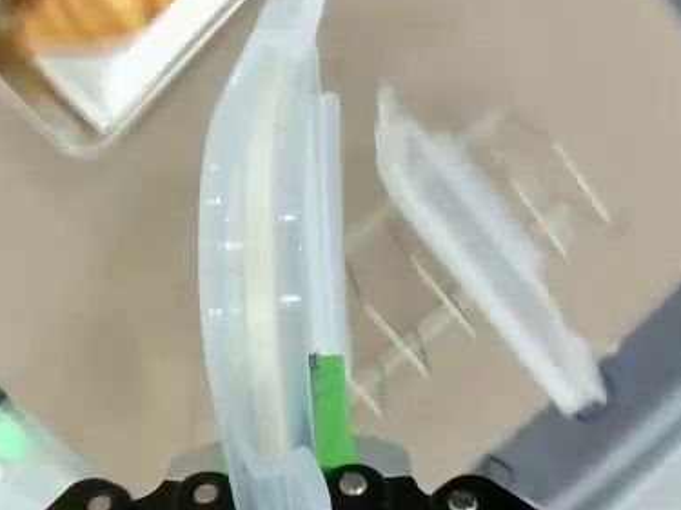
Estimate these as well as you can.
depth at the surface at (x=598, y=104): 17.6 inches
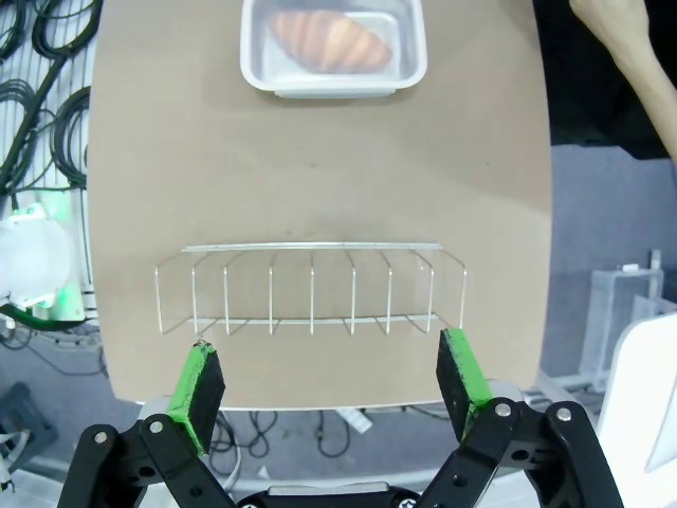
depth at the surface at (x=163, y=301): 17.4 inches
